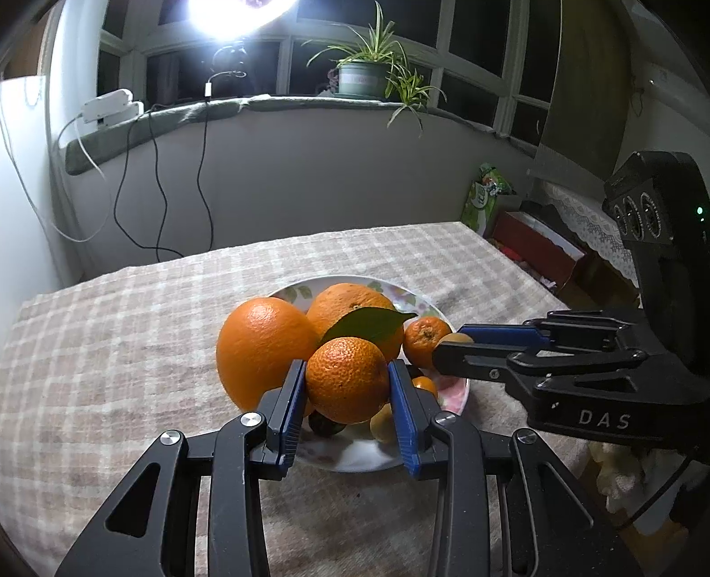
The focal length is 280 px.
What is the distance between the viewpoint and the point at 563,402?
6.4 centimetres

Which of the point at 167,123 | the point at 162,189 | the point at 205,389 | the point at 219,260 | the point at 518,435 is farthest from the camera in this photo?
the point at 162,189

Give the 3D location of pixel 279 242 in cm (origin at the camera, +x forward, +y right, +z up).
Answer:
(36.7, -10.3, 6.4)

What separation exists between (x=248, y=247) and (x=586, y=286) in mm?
1166

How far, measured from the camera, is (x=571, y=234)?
0.90 meters

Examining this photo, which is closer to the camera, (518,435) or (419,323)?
(518,435)

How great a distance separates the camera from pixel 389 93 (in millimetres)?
514

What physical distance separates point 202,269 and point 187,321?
0.289 ft

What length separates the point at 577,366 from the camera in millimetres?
78

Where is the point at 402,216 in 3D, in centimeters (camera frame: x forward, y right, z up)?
(80.7, 14.3, 21.9)

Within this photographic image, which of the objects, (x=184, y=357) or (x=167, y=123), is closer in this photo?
(x=184, y=357)

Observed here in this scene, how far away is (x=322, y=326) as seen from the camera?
0.586 ft

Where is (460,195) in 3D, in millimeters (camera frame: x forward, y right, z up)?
(861, 362, 320)

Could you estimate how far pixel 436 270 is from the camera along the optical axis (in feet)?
1.16

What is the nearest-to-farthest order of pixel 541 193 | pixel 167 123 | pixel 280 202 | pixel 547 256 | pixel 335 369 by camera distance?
1. pixel 335 369
2. pixel 167 123
3. pixel 280 202
4. pixel 547 256
5. pixel 541 193

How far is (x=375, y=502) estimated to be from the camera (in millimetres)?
135

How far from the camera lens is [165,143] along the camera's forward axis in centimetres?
39.6

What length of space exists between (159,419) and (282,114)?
0.58 metres

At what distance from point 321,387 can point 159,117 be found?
592mm

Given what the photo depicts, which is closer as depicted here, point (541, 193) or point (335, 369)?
point (335, 369)

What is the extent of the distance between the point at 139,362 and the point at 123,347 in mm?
33

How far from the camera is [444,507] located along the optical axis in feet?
0.15

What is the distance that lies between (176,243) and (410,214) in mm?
657
